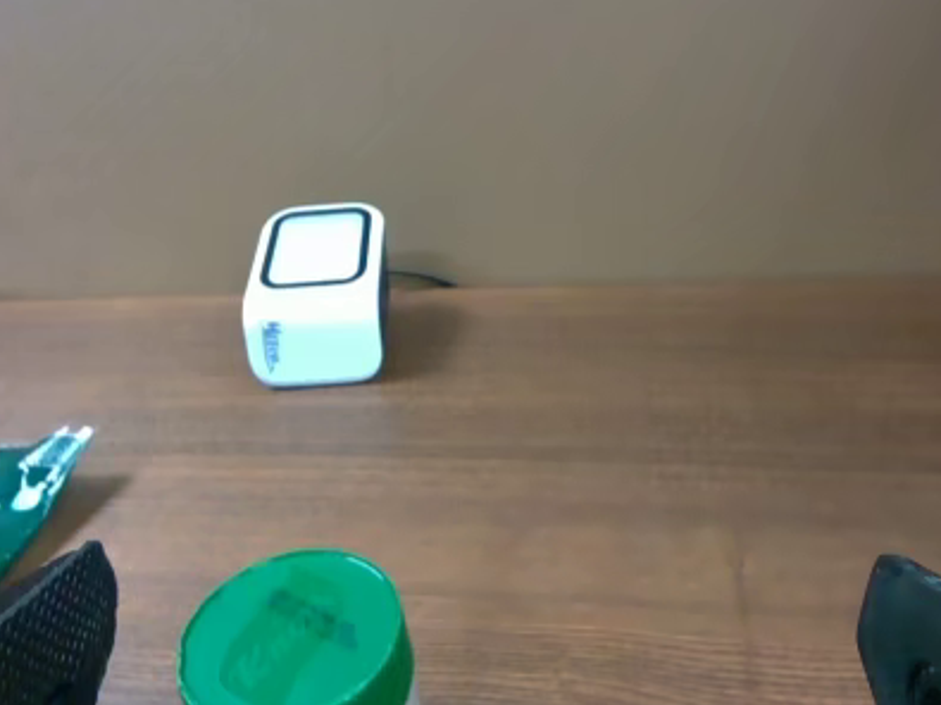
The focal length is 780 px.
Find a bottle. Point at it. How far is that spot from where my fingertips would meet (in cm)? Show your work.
Where the fingertips would meet: at (486, 590), depth ≈ 9.5 cm
Bottle: at (296, 665), depth ≈ 21.1 cm
Forward = object depth − fingertip depth = 21.1 − 9.5 = 11.6 cm
Right of the fingertips ≈ -5.2 cm
Down from the fingertips ≈ 6.4 cm
Straight-line distance = √(forward² + right² + down²) = √(11.6² + (-5.2)² + 6.4²) = 14.2 cm
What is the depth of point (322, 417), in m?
0.480
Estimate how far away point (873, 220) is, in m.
0.590
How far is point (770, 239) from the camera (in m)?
0.605
